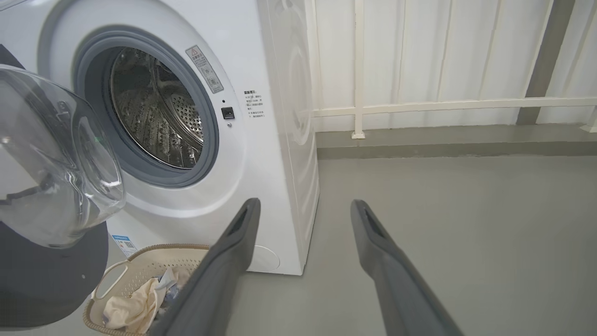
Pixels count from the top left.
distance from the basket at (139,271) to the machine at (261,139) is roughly 47.9 cm
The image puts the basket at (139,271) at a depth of 57.4 cm.
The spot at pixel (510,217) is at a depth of 68.2 cm.
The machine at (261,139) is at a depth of 41.5 cm.
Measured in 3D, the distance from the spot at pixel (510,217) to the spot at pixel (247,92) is 83.4 cm.
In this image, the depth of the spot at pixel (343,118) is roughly 121.9 cm.
